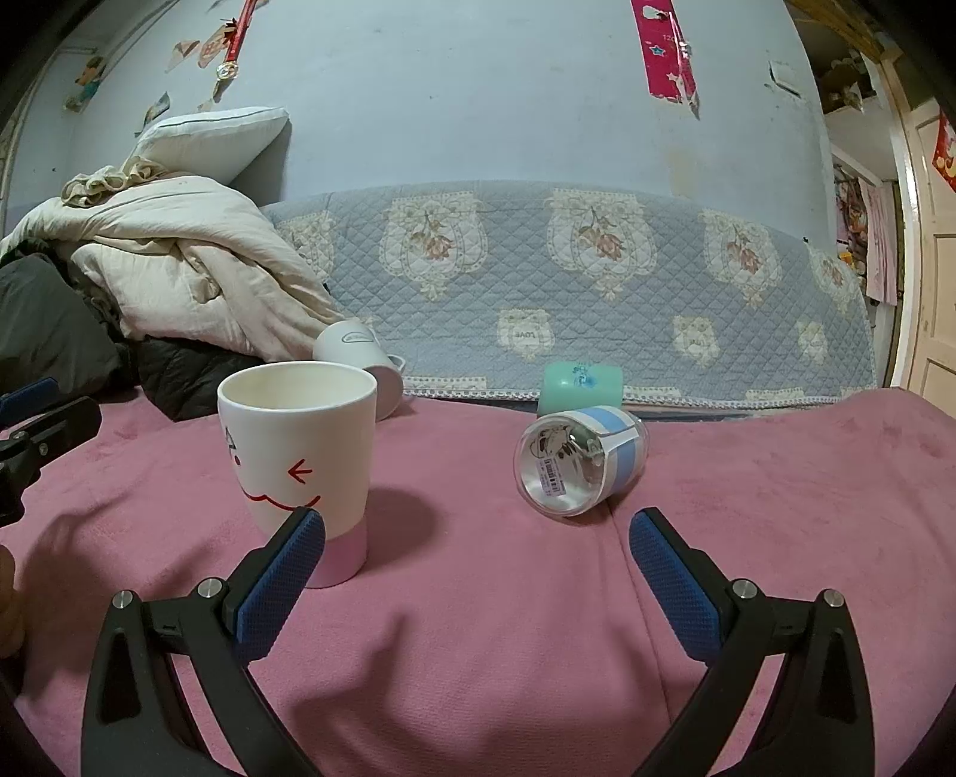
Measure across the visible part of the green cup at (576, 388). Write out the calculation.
Actual span ≈ 8.9 cm
Endpoints: (541, 388), (622, 388)
Span in the image = 622 - 541 = 81 px
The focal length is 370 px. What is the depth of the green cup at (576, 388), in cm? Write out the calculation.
Depth = focal length · actual span / span in the image = 370 · 8.9 / 81 = 40.7 cm
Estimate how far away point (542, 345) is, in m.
0.56
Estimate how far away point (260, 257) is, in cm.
40.2
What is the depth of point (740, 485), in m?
0.26
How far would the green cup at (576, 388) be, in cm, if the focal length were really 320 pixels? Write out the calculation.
Depth = focal length · actual span / span in the image = 320 · 8.9 / 81 = 35.2 cm
